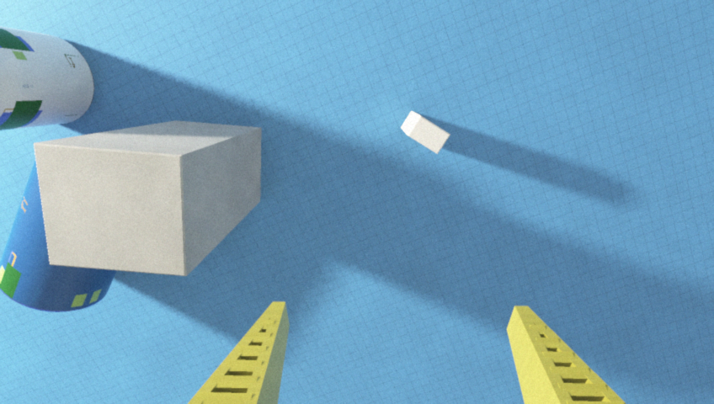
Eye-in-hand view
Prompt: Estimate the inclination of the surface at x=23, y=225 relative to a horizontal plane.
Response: Roughly 27 deg.

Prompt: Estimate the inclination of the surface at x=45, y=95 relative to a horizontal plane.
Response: Roughly 90 deg.

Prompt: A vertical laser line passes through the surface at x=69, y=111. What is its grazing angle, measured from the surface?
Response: Roughly 0 deg.

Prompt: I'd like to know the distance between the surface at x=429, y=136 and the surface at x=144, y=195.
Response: Roughly 7in.

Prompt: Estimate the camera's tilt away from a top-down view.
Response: Roughly 15 deg.

